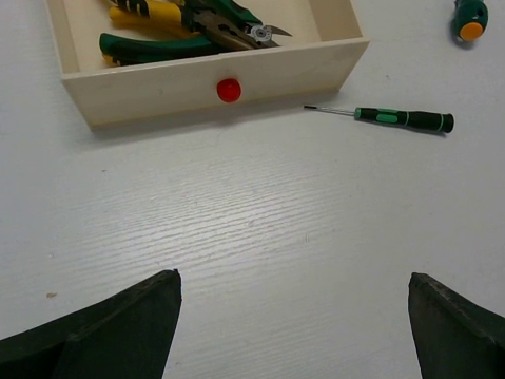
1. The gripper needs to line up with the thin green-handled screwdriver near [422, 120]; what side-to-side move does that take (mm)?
113 to the right
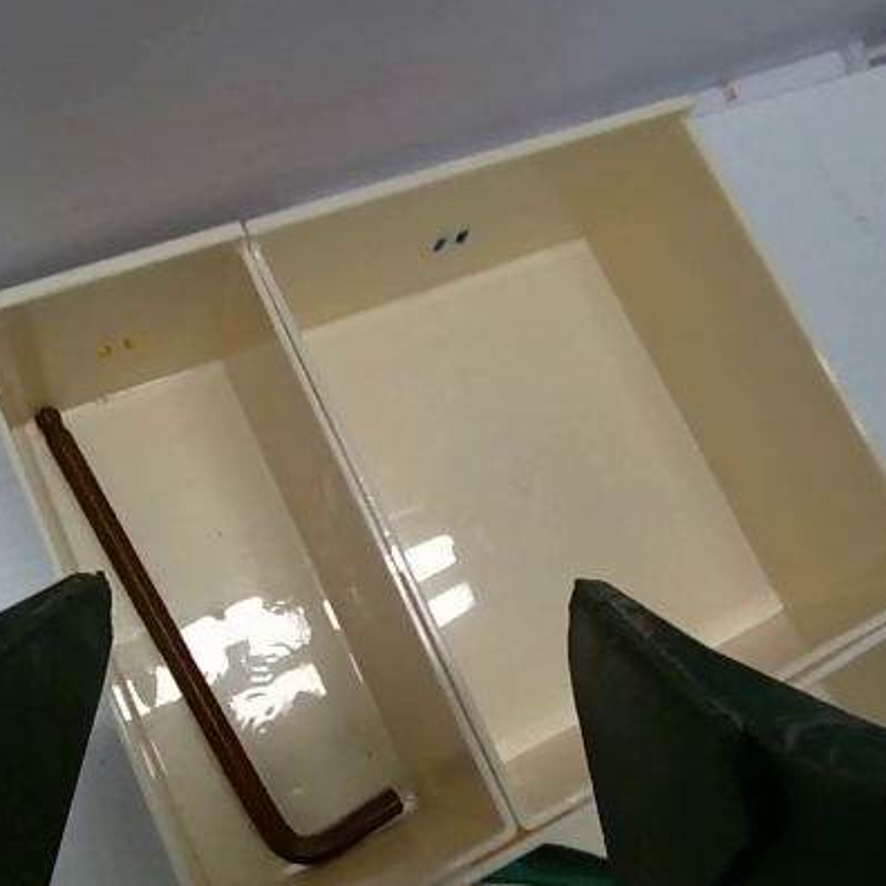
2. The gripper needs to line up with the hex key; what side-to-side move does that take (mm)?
14 to the left
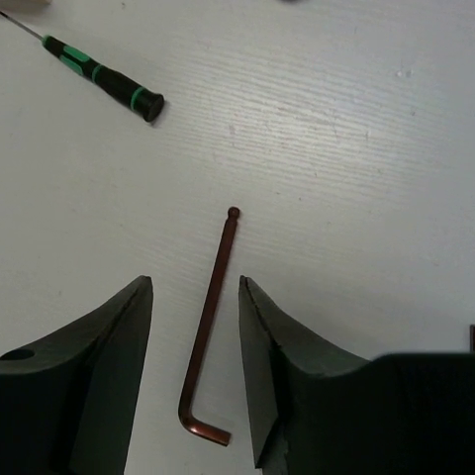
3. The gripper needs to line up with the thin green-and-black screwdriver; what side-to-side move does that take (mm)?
42 to the left
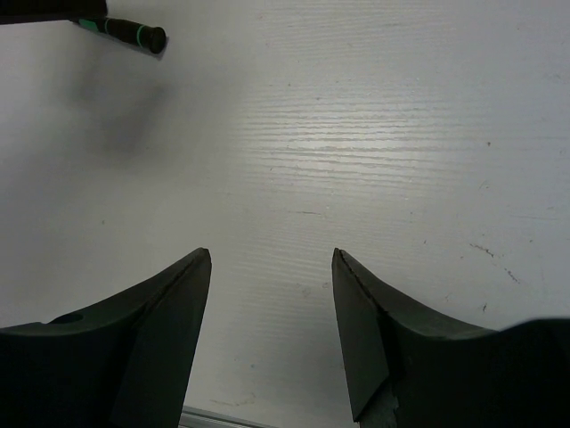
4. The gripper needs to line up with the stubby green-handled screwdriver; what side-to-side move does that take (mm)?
108 to the left
